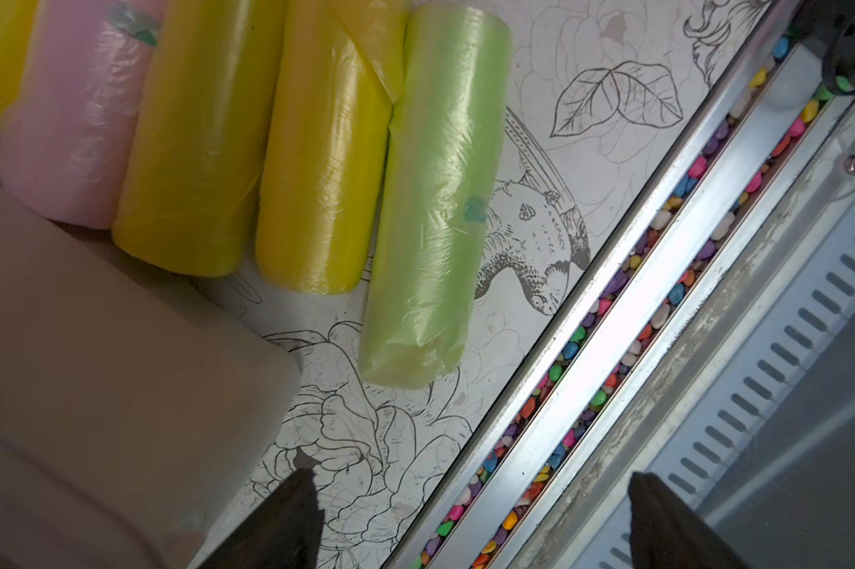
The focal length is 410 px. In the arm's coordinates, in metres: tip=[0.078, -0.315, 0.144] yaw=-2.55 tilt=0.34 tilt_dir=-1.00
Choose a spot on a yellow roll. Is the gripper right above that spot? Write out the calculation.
Yellow roll: at (338, 91)
Where the gripper would land: (475, 326)
Offset right in the picture ≈ -0.055 m
Offset up in the picture ≈ 0.104 m
Picture right, in the arm's axes = (cos(yaw), sin(yaw)) = (cos(-2.55), sin(-2.55)) = (-0.830, -0.558)
Picture up, in the arm's axes = (-sin(yaw), cos(yaw)) = (0.558, -0.830)
Move = offset right × picture right + offset up × picture up = -0.055 × (-0.830, -0.558) + 0.104 × (0.558, -0.830) = (0.104, -0.056) m
New position = tip + move = (0.078, -0.315) + (0.104, -0.056) = (0.182, -0.371) m
Length of the move = √(0.104² + (-0.056)²) = 0.118 m
Lined up (within 0.02 m)? 0.118 ≥ 0.02, so no
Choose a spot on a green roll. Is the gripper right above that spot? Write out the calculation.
Green roll: at (449, 111)
Where the gripper would land: (475, 326)
Offset right in the picture ≈ -0.011 m
Offset up in the picture ≈ 0.098 m
Picture right, in the arm's axes = (cos(yaw), sin(yaw)) = (cos(-2.55), sin(-2.55)) = (-0.830, -0.558)
Picture up, in the arm's axes = (-sin(yaw), cos(yaw)) = (0.558, -0.830)
Move = offset right × picture right + offset up × picture up = -0.011 × (-0.830, -0.558) + 0.098 × (0.558, -0.830) = (0.064, -0.075) m
New position = tip + move = (0.078, -0.315) + (0.064, -0.075) = (0.142, -0.390) m
Length of the move = √(0.064² + (-0.075)²) = 0.099 m
Lined up (within 0.02 m)? 0.099 ≥ 0.02, so no
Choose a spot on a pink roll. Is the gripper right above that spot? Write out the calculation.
Pink roll: at (66, 129)
Where the gripper would land: (475, 326)
Offset right in the picture ≈ -0.169 m
Offset up in the picture ≈ 0.092 m
Picture right, in the arm's axes = (cos(yaw), sin(yaw)) = (cos(-2.55), sin(-2.55)) = (-0.830, -0.558)
Picture up, in the arm's axes = (-sin(yaw), cos(yaw)) = (0.558, -0.830)
Move = offset right × picture right + offset up × picture up = -0.169 × (-0.830, -0.558) + 0.092 × (0.558, -0.830) = (0.192, 0.018) m
New position = tip + move = (0.078, -0.315) + (0.192, 0.018) = (0.270, -0.297) m
Length of the move = √(0.192² + 0.018²) = 0.193 m
Lined up (within 0.02 m)? 0.193 ≥ 0.02, so no
